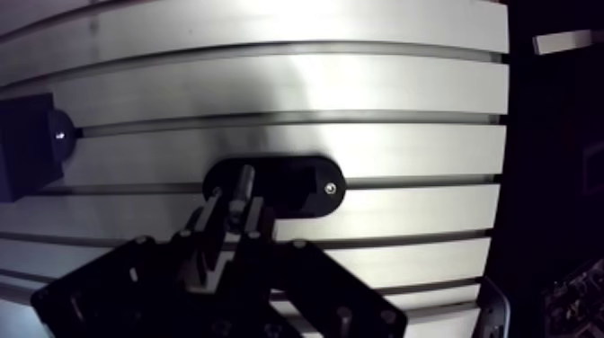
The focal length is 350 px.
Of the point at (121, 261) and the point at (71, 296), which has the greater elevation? The point at (71, 296)
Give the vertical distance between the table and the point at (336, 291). Around 154 millimeters
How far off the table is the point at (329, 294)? Around 153 millimeters
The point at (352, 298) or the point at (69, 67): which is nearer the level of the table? The point at (69, 67)
